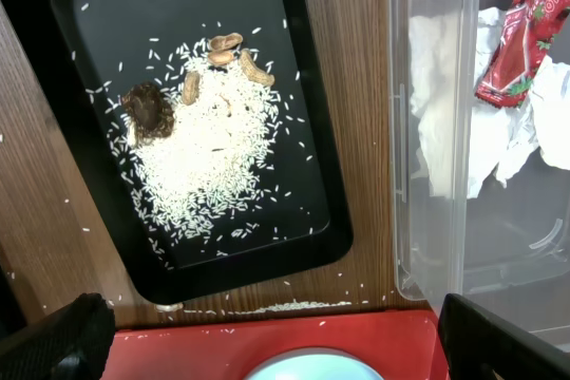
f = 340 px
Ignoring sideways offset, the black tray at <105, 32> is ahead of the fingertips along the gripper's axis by 0.212 metres.
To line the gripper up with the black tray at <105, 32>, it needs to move 0.129 metres left.
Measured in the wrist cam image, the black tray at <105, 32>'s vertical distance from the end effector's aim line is 0.066 metres up.
